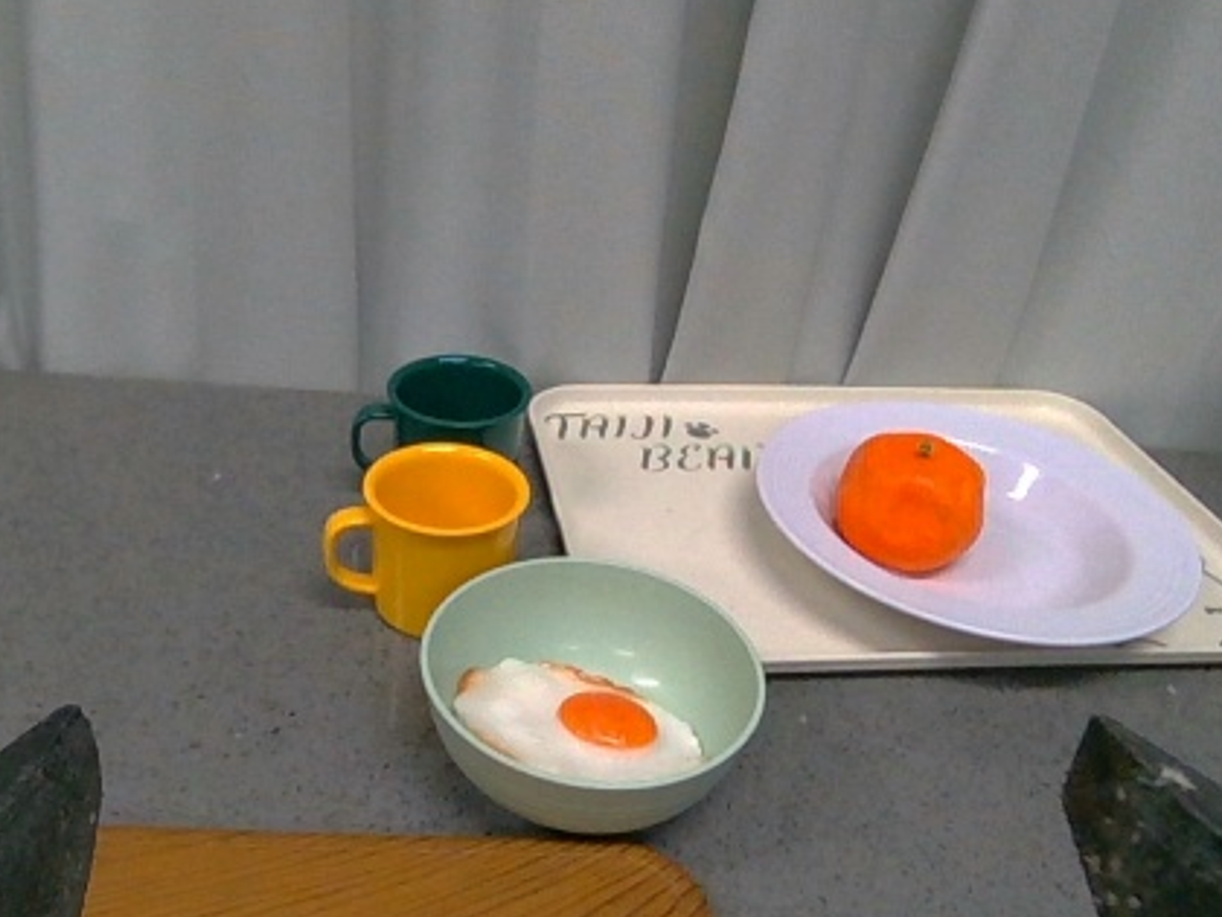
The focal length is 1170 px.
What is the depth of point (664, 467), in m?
0.70
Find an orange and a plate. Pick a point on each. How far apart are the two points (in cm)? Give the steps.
Orange: pixel (912, 490), depth ≈ 58.4 cm
Plate: pixel (1080, 563), depth ≈ 63.3 cm
Offset across the image ≈ 11.8 cm
Depth offset = 63.3 − 58.4 = 4.9 cm
Straight-line distance = √(offset across the image² + depth offset²) = √(11.8² + 4.9²) = 12.8 cm
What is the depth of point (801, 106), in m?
0.64
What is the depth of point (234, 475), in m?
0.67
